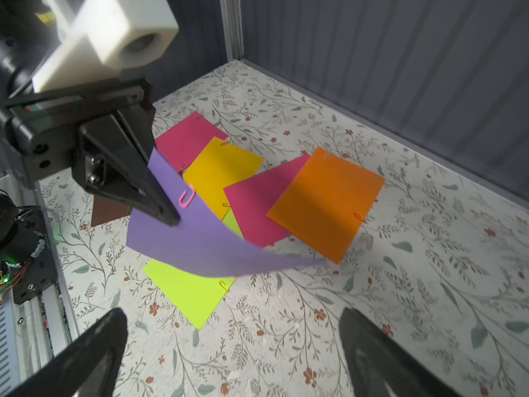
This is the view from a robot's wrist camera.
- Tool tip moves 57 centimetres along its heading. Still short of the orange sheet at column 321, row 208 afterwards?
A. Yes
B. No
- B.
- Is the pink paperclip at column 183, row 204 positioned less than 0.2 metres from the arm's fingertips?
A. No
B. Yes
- B.
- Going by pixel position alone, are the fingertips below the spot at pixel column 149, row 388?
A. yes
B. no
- B.
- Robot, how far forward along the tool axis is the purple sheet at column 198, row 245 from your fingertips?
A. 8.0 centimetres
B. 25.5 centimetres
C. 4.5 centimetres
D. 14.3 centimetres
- A.
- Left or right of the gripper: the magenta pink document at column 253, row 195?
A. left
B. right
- B.
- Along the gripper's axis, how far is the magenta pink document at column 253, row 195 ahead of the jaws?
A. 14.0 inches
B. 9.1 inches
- A.
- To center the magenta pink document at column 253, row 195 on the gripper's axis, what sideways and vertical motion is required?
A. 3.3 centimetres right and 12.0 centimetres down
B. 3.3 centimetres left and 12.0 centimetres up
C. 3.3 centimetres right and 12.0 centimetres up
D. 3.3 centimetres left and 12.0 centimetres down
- A.
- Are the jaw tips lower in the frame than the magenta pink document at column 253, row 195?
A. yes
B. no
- A.
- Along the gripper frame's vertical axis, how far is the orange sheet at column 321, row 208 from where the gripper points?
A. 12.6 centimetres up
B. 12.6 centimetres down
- B.
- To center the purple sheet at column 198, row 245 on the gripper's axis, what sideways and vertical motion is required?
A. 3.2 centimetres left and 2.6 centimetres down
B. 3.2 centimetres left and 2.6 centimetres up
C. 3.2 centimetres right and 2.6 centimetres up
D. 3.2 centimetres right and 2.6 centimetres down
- A.
